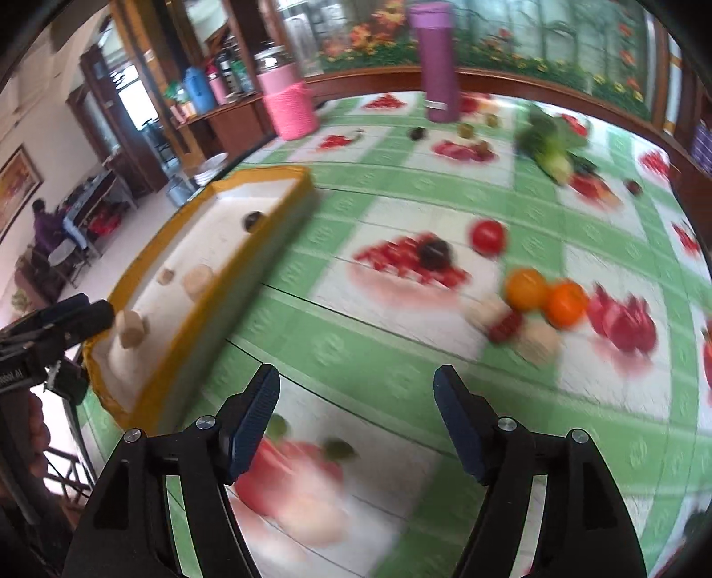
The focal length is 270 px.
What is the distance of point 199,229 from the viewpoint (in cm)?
31.9

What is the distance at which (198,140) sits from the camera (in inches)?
62.32

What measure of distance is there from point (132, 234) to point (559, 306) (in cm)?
337.0

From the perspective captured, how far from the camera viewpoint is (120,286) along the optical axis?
0.242 m

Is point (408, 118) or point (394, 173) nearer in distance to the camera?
point (394, 173)

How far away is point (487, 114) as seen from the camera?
13.13 inches

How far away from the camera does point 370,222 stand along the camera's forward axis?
25.0cm

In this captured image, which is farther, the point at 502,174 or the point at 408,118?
the point at 408,118

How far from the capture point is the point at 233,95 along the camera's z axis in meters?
1.133

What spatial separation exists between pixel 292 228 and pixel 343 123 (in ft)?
1.045

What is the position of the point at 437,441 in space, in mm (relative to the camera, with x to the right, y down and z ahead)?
(48, 83, 136)

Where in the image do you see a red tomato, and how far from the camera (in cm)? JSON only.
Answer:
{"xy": [488, 236], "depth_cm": 18.4}

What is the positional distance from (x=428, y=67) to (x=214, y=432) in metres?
0.484

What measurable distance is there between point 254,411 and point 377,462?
0.091 meters

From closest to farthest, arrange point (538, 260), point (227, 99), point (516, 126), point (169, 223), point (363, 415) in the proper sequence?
point (363, 415)
point (538, 260)
point (169, 223)
point (516, 126)
point (227, 99)

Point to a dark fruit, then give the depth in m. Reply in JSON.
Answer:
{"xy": [434, 254], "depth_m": 0.190}

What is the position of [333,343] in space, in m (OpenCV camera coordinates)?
(-0.014, 0.032, 0.188)

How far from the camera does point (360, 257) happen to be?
0.227 meters

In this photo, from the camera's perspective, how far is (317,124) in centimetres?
43.4
